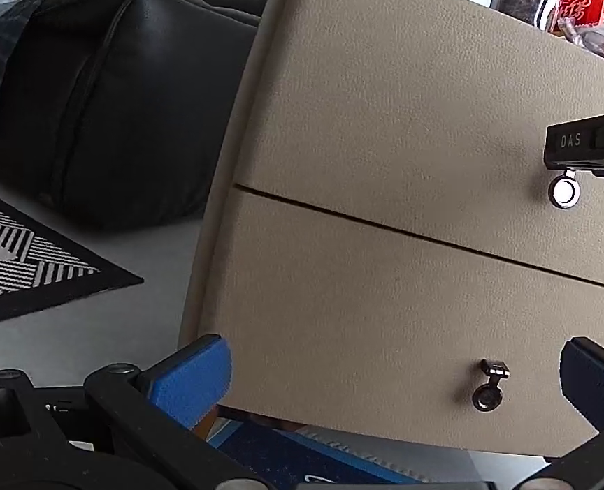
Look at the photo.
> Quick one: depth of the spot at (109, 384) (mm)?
94 millimetres from the camera.
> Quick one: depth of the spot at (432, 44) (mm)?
306 millimetres from the camera.
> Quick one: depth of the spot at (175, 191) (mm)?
1097 millimetres from the camera.
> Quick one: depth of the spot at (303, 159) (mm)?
324 millimetres from the camera.
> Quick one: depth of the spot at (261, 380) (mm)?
362 millimetres from the camera.
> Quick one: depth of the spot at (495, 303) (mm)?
345 millimetres from the camera.
